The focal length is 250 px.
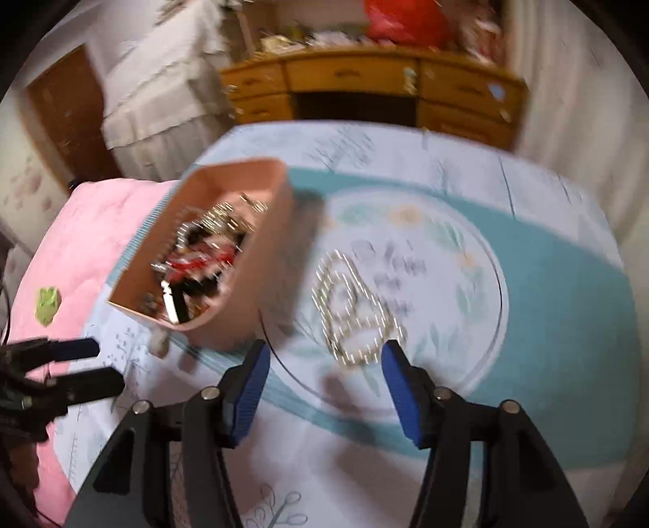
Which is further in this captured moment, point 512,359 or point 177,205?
point 177,205

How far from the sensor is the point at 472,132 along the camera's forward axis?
620 millimetres

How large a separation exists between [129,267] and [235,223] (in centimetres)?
11.1

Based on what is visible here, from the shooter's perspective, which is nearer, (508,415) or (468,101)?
(508,415)

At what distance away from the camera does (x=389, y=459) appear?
4.64 inches

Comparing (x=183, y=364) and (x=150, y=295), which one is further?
(x=150, y=295)

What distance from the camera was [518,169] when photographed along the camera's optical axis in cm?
23.3

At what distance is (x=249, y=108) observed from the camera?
89.1cm

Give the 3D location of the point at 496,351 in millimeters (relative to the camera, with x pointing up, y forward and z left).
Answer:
(-50, 139, -120)

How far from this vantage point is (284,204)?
0.670ft

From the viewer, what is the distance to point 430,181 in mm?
232

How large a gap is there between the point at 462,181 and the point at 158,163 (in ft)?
5.804

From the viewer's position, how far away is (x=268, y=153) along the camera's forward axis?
1.000ft

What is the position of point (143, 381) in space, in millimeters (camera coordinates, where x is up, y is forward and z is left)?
(-90, 163, 162)

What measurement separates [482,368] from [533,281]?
9.6 centimetres

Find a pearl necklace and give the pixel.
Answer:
(353, 308)

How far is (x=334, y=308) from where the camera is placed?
17.6cm

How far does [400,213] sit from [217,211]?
174mm
